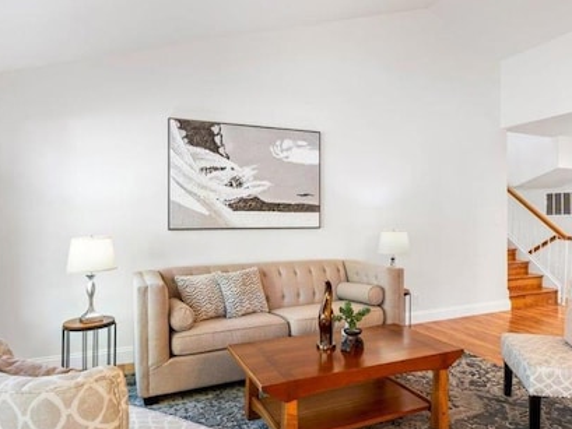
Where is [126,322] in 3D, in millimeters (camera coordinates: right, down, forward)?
(-1382, 940, 3657)

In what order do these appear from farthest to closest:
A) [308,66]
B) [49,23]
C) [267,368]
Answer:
[308,66]
[49,23]
[267,368]

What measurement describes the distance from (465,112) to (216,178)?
10.7 ft

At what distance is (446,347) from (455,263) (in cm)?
277

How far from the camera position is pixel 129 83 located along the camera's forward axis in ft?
12.0

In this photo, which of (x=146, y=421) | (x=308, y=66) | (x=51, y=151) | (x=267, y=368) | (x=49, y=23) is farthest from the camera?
(x=308, y=66)

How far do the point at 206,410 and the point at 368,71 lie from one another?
3727mm

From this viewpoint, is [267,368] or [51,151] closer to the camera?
[267,368]

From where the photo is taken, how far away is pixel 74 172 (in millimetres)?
3493

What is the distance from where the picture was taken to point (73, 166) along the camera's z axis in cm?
349

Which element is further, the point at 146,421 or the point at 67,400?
the point at 146,421

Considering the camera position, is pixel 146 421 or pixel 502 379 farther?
pixel 502 379

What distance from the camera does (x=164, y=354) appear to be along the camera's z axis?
289cm

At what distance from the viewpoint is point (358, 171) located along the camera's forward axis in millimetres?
4564

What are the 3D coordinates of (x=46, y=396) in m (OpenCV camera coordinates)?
(-0.59, 0.45, 1.05)

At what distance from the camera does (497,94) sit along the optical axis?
205 inches

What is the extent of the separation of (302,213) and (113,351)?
211 cm

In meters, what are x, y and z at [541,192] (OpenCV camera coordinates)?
(4.51, -0.39, 7.05)

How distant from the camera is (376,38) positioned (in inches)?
182

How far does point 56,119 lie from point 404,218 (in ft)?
11.9

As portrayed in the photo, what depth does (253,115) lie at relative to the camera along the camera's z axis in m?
4.08

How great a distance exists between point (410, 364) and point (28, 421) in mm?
1862

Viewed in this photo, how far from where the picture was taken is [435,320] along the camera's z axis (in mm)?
4856
